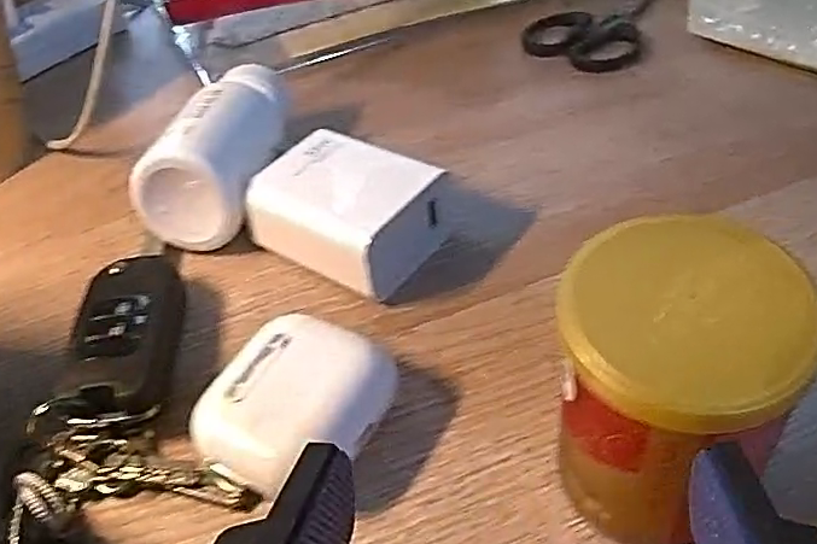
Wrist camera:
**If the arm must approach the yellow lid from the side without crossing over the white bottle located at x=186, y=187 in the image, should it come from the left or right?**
right

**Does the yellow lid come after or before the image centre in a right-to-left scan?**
before

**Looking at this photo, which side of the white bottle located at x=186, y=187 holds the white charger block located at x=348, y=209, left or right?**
right

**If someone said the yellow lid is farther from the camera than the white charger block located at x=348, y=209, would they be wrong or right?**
wrong

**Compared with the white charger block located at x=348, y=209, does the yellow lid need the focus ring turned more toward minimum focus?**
yes

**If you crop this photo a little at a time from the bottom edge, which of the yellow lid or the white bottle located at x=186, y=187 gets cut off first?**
the yellow lid

